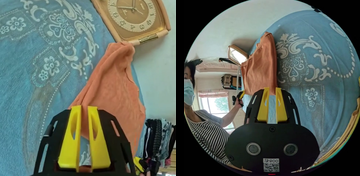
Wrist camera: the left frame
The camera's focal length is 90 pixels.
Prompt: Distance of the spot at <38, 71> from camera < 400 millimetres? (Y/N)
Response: Y

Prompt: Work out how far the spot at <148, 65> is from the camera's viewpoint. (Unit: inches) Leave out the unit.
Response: 36.4

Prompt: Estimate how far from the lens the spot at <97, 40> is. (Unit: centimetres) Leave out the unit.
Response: 48.7

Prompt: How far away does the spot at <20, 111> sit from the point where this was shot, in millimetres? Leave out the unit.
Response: 168

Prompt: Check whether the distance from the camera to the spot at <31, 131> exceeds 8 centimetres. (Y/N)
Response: Y

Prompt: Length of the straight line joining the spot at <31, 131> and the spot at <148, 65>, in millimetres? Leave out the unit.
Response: 1148

